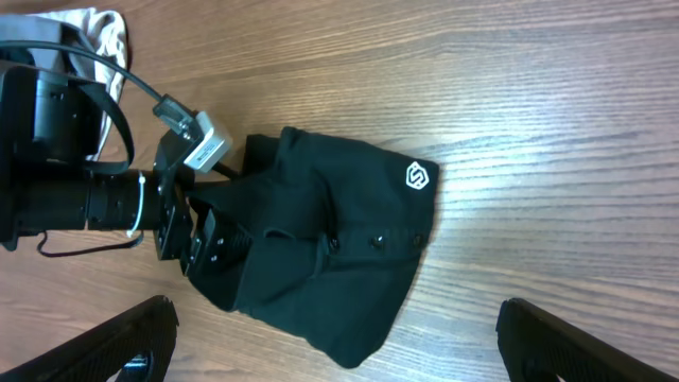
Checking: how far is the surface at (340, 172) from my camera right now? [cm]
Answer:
35.3
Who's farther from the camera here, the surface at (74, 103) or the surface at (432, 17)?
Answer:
surface at (432, 17)
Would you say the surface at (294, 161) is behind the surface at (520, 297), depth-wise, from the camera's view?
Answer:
yes
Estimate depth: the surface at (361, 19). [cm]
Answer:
37.1
